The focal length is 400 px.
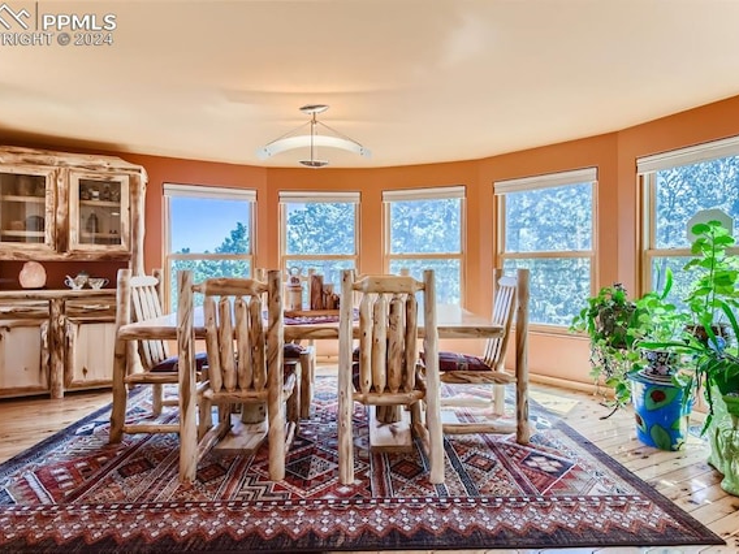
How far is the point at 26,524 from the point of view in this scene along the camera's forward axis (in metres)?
1.64

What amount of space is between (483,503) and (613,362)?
4.97 feet

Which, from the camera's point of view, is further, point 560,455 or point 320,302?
point 320,302

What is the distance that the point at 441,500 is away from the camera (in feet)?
5.92

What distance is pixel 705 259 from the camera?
2.23m

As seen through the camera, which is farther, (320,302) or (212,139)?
(212,139)

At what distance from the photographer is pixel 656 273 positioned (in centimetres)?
319

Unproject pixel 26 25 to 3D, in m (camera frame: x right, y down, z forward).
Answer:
(-1.64, -1.21, 1.91)

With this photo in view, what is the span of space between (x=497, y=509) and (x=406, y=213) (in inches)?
127

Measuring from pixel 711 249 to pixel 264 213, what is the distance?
12.5 ft

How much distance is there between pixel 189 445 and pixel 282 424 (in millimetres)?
460

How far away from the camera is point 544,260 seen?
386 cm

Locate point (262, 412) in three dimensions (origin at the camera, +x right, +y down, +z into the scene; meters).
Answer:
(-0.70, 0.89, 2.60)

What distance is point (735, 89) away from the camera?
8.48 ft

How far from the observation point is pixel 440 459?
1956 millimetres

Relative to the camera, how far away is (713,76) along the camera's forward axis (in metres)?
2.41

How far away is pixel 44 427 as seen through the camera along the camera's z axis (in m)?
2.68

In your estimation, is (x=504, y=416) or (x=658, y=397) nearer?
(x=658, y=397)

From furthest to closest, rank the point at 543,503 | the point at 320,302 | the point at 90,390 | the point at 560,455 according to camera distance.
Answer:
the point at 90,390 > the point at 320,302 > the point at 560,455 > the point at 543,503

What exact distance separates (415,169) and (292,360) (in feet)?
8.79

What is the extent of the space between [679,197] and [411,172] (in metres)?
2.39

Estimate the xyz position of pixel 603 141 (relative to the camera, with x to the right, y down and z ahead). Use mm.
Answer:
(2031, -1183, 3469)

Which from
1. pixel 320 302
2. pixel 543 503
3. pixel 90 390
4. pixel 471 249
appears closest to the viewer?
pixel 543 503
